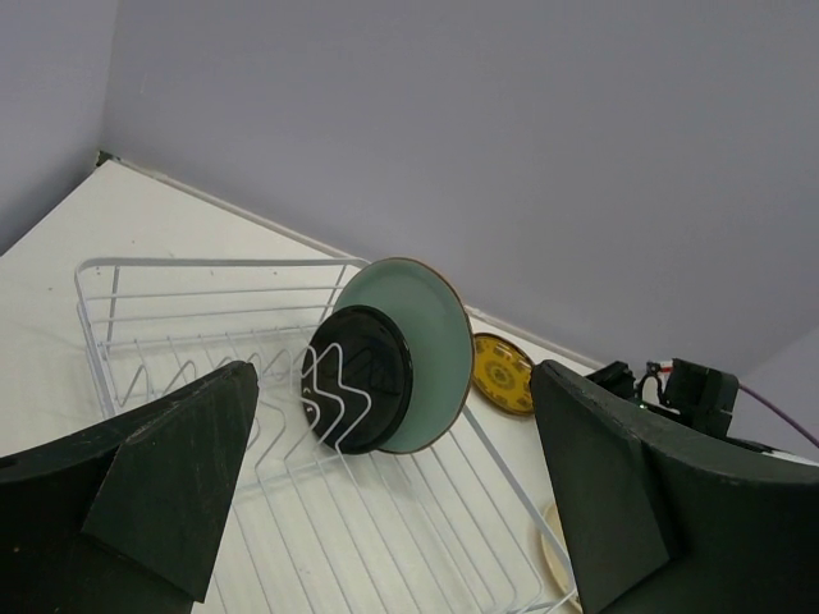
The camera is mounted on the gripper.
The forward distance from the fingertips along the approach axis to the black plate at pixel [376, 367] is 0.182 meters.
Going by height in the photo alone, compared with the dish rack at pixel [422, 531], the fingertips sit higher.
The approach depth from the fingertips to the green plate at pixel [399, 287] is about 0.254 meters.
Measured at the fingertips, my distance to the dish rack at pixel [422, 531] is 0.416 meters.
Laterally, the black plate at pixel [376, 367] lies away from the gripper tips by 0.028 meters to the left.
